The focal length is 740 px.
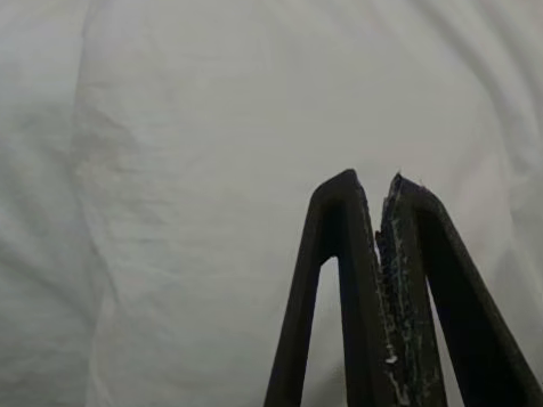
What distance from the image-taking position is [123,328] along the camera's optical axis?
18.10 inches

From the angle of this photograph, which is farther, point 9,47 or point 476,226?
point 9,47

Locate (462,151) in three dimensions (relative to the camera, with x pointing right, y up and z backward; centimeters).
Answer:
(11.2, 3.1, -42.8)

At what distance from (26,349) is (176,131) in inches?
9.31

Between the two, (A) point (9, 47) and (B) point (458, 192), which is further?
(A) point (9, 47)

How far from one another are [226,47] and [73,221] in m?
0.171

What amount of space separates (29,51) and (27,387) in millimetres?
258

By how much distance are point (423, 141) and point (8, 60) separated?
0.304 meters

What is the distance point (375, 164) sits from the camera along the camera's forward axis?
0.430 m

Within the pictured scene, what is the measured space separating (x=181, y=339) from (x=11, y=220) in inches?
7.12

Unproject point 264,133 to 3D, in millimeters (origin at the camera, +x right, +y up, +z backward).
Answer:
(-4, 41, -444)

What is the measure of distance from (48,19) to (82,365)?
0.259m

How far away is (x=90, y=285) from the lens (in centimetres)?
54.3

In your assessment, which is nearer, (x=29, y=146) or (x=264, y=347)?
(x=264, y=347)

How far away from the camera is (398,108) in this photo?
0.441 meters

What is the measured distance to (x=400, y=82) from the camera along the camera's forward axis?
1.465 feet

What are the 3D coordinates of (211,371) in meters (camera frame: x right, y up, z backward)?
(-0.035, -0.100, -0.443)

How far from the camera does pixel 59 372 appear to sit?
1.898 ft

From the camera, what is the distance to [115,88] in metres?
0.472

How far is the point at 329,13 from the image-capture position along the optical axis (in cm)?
46.5

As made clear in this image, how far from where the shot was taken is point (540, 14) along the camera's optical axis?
444 millimetres
